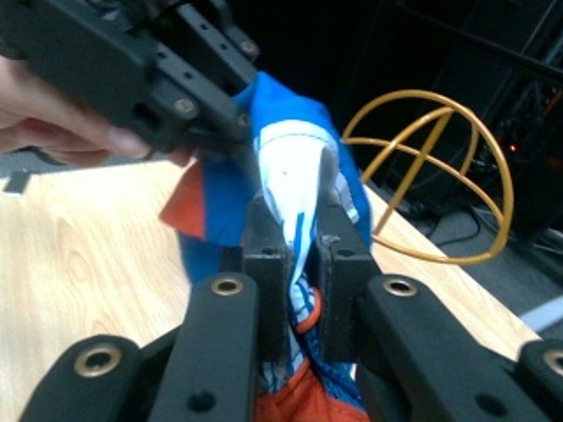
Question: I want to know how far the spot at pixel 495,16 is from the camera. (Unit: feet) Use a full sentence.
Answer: The estimated depth of the spot at pixel 495,16 from the camera is 4.0 feet.

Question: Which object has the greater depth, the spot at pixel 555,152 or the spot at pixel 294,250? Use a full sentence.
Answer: In terms of distance to the camera, between the spot at pixel 555,152 and the spot at pixel 294,250 the larger belongs to the spot at pixel 555,152.

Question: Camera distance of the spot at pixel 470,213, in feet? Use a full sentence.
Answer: The camera is separated from the spot at pixel 470,213 by 6.5 feet.

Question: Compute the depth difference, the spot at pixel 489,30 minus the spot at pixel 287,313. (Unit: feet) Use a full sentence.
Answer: The spot at pixel 489,30 is more remote from the camera than the spot at pixel 287,313 by 3.8 feet.

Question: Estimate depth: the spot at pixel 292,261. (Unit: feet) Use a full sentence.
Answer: The camera is separated from the spot at pixel 292,261 by 0.3 feet.

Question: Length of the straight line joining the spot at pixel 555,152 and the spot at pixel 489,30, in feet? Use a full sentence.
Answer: The actual distance between the spot at pixel 555,152 and the spot at pixel 489,30 is close to 2.4 feet.

